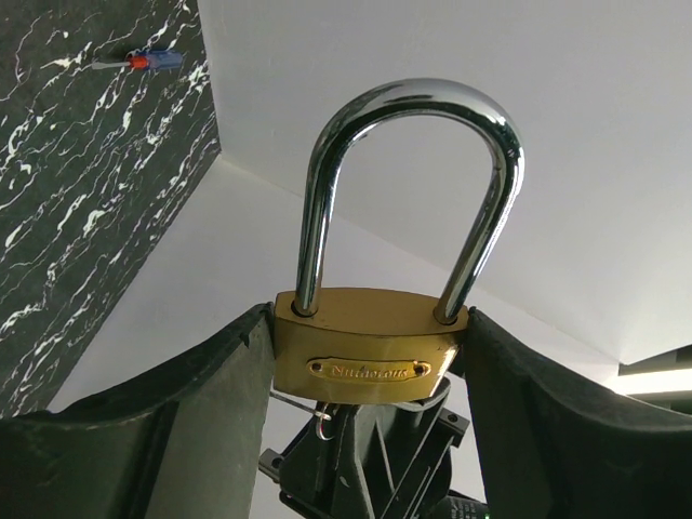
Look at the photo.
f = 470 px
The small screwdriver seen at [142, 64] is how far from the camera?
A) 6.4cm
B) 26.8cm
C) 54.5cm
D) 13.1cm
C
I need the actual distance from the brass padlock seen at [367, 350] to the surface at [553, 158], not the on-screen one.
A) 13.6cm
B) 27.7cm
C) 56.6cm
C
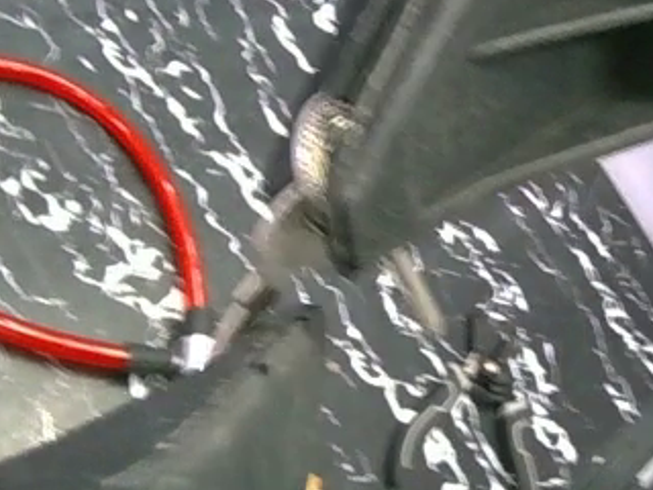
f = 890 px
The surface at [190, 231] is how far from the camera?
A) 118.3cm
B) 57.5cm
B
I need the actual distance from the surface at [249, 397] to the surface at [280, 405], not the on-screen one.
1.7cm
